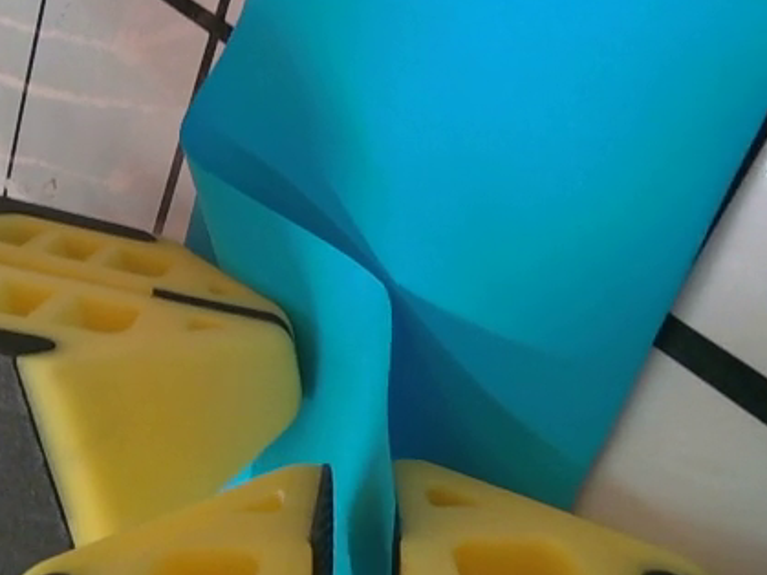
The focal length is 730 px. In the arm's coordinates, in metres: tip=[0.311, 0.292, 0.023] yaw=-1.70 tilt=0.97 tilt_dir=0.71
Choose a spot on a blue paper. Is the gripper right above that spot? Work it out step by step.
Blue paper: pixel (473, 123)
Going straight down, the gripper lands at: (371, 496)
Gap right in the picture ≈ 0.014 m
Gap up in the picture ≈ 0.048 m
Picture right, in the arm's axes = (cos(yaw), sin(yaw)) = (cos(-1.70), sin(-1.70)) = (-0.129, -0.992)
Picture up, in the arm's axes = (-sin(yaw), cos(yaw)) = (0.992, -0.129)
Move = gap right × picture right + gap up × picture up = 0.014 × (-0.129, -0.992) + 0.048 × (0.992, -0.129) = (0.046, -0.020) m
New position = tip + move = (0.311, 0.292) + (0.046, -0.020) = (0.357, 0.272) m
Distance to move = √(0.046² + (-0.020)²) = 0.050 m
Lined up (within 0.02 m)? 0.050 ≥ 0.02, so no
